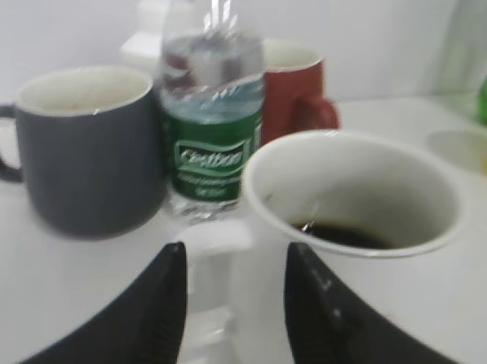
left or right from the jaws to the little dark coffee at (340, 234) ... right
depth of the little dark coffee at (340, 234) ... 8.0 inches
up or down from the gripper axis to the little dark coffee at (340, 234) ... down
